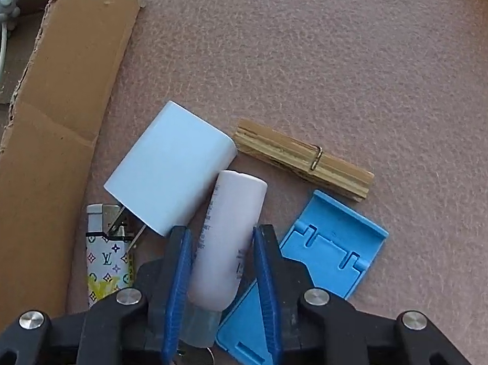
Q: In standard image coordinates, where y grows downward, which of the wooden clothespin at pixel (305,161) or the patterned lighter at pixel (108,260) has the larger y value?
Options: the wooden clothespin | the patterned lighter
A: the patterned lighter
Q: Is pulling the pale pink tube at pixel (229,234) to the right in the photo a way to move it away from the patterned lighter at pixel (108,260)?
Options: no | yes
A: yes
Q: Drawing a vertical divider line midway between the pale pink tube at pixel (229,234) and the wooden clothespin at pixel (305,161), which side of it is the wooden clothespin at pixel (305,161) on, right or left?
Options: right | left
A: right
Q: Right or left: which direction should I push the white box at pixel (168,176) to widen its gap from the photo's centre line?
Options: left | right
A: left
